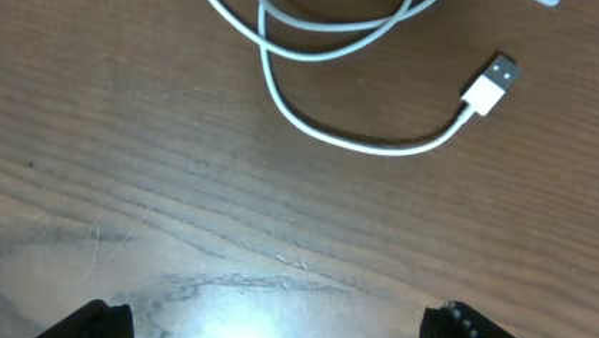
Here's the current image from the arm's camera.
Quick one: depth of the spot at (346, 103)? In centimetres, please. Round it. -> approximately 22 centimetres
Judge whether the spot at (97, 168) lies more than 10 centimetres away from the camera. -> yep
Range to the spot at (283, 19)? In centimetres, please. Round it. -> approximately 20 centimetres
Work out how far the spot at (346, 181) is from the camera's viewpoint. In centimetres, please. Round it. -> approximately 22 centimetres
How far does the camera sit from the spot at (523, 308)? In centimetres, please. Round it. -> approximately 23 centimetres
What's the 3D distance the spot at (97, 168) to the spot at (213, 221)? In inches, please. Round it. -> approximately 2 inches
